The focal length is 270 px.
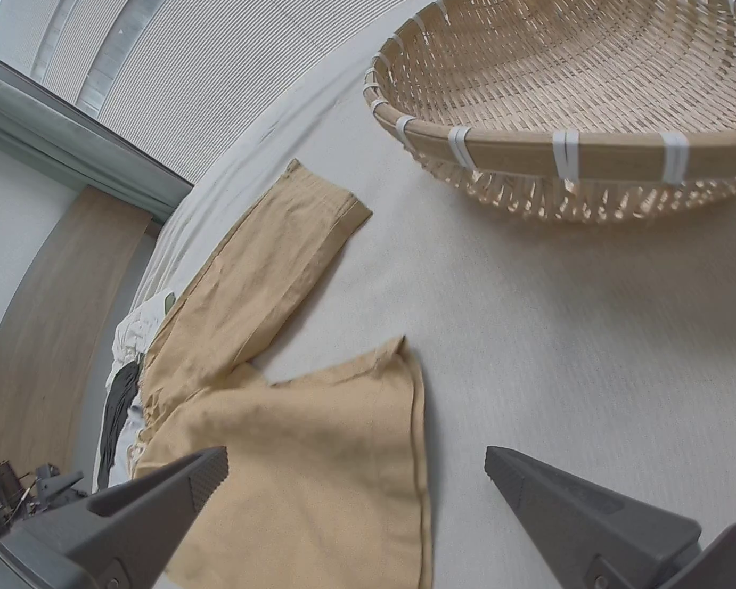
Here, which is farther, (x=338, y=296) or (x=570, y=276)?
(x=338, y=296)

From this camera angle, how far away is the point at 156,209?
114.5 centimetres

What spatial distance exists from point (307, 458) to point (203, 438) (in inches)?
5.06

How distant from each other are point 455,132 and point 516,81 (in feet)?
0.593

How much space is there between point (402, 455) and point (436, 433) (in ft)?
0.066

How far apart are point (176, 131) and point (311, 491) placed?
4.801 ft

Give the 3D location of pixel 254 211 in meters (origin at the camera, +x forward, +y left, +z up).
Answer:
(0.394, 0.171, 0.128)

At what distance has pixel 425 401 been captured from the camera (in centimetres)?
13.1

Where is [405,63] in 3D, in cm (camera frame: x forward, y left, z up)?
(19.0, -3.2, 19.0)

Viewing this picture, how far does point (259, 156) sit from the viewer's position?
53.4 centimetres

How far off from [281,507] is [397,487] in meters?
0.099

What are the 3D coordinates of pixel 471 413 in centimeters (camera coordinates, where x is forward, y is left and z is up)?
(11.5, -4.8, -5.4)

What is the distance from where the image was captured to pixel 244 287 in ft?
0.969

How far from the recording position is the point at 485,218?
15.2 cm

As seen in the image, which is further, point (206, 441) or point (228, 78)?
point (228, 78)

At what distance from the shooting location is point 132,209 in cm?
108.8

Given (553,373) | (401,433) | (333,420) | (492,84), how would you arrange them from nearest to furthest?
(553,373)
(401,433)
(333,420)
(492,84)

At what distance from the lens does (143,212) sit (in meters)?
1.137

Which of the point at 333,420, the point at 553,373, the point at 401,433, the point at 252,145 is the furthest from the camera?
the point at 252,145

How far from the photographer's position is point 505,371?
11.4 centimetres

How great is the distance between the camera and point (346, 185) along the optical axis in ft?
0.873

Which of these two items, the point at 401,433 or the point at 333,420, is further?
the point at 333,420

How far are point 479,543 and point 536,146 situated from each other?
15.0 centimetres
